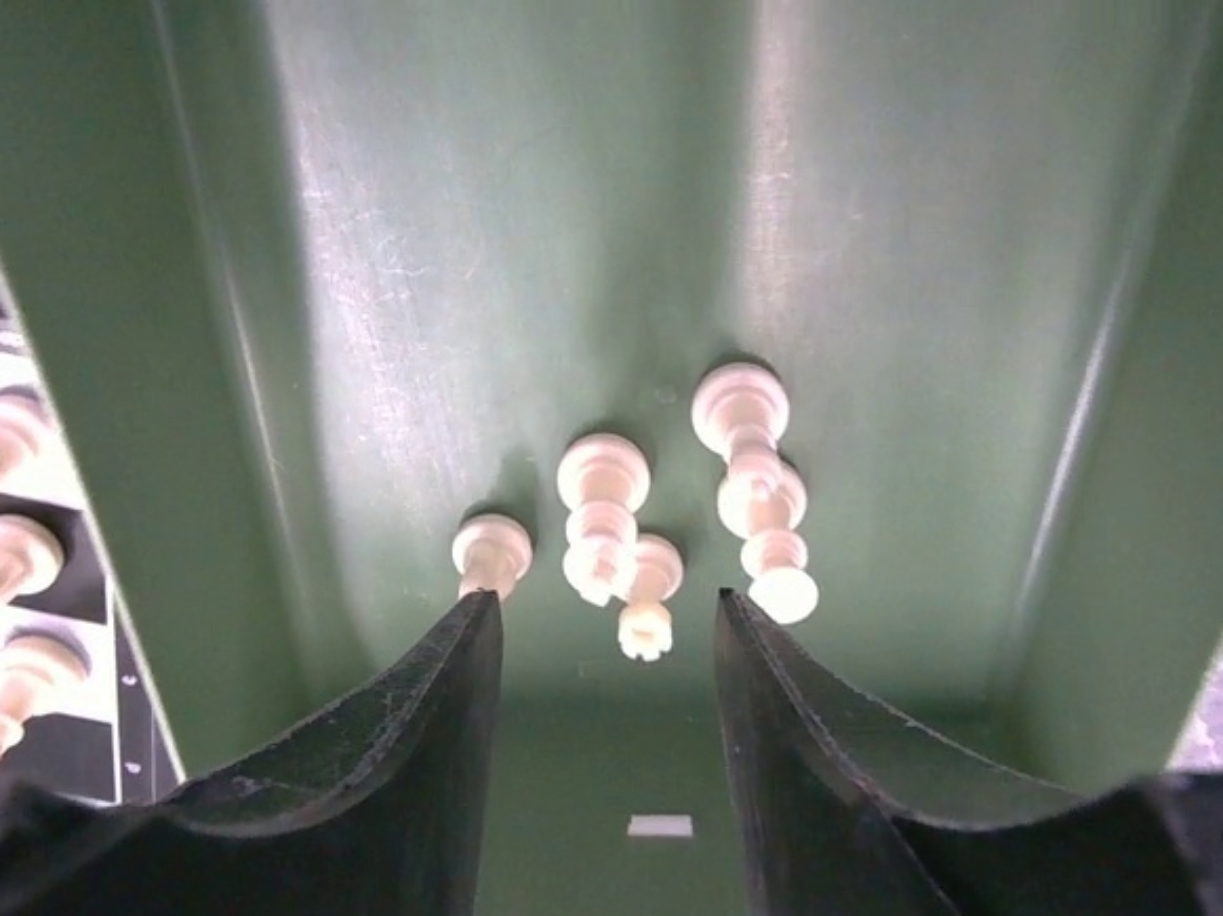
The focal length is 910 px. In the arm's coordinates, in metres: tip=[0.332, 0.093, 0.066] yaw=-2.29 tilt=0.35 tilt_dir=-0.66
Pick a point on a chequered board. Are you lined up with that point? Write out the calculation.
Chequered board: at (93, 757)
Where the gripper would land: (609, 558)
Gap right in the image ≈ -0.132 m
Gap up in the image ≈ -0.078 m
Image right, in the arm's axes = (cos(yaw), sin(yaw)) = (cos(-2.29), sin(-2.29)) = (-0.659, -0.752)
Image up, in the arm's axes = (-sin(yaw), cos(yaw)) = (0.752, -0.659)
Move = gap right × image right + gap up × image up = -0.132 × (-0.659, -0.752) + (-0.078) × (0.752, -0.659) = (0.028, 0.151) m
Goal = tip + move = (0.332, 0.093) + (0.028, 0.151) = (0.360, 0.244) m
Length of the move = √(0.028² + 0.151²) = 0.154 m
Lined up (within 0.02 m)? 0.154 ≥ 0.02, so no
